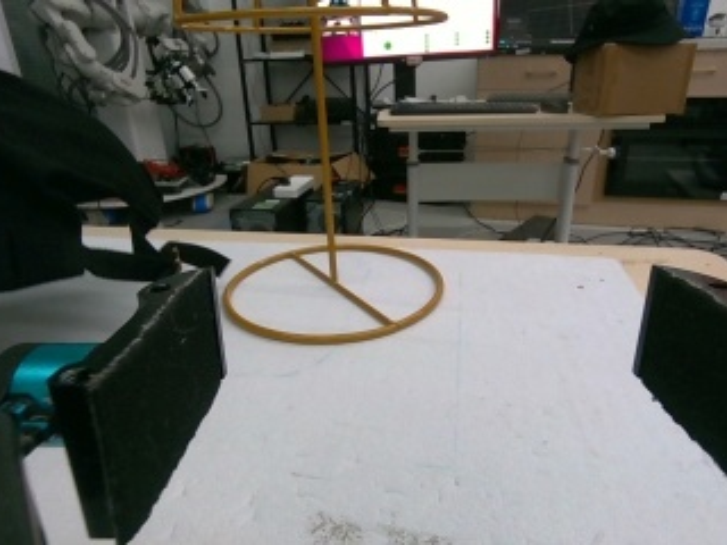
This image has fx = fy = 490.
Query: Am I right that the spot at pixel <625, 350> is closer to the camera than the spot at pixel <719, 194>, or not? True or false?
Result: True.
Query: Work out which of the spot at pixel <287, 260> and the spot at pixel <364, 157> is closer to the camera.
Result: The spot at pixel <287, 260>.
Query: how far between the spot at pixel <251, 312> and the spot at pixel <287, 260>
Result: 9.5 cm.
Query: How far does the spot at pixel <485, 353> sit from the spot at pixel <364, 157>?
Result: 272.0 cm.
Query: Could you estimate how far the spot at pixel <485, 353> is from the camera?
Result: 28.1 cm.
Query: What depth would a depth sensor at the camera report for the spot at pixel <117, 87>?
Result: 265.4 cm.
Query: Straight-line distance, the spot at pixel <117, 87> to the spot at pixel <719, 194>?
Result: 306.6 cm.
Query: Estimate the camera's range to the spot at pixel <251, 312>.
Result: 33.8 cm.
